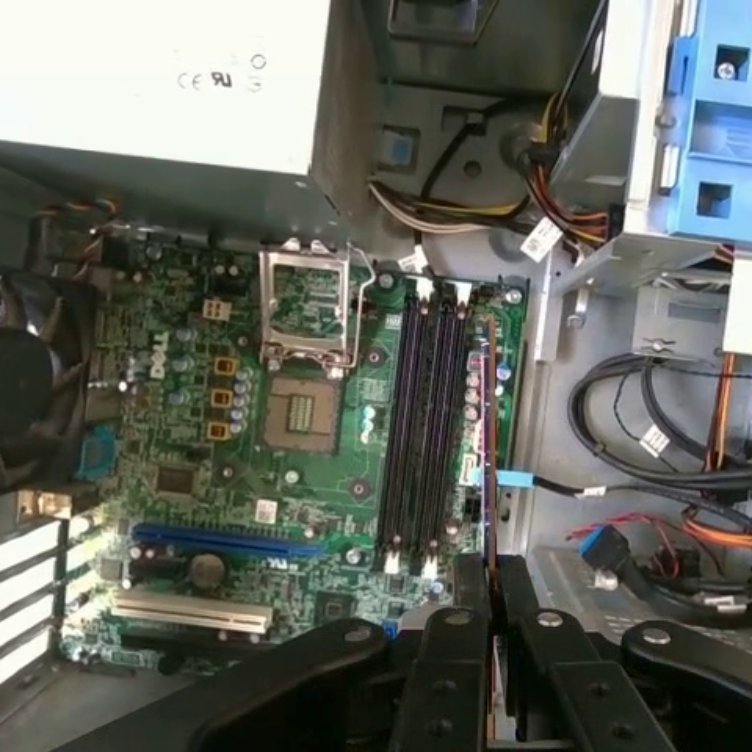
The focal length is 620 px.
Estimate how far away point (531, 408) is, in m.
0.364
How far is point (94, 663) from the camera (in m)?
0.355
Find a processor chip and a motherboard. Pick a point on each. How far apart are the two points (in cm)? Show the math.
Processor chip: pixel (301, 408), depth ≈ 34.8 cm
Motherboard: pixel (284, 461), depth ≈ 35.0 cm
Gap in the image plane ≈ 3.2 cm
Depth gap = 35.0 − 34.8 = 0.2 cm
Distance = √(gap in the image plane² + depth gap²) = √(3.2² + 0.2²) = 3.2 cm
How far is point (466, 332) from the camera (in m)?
0.347
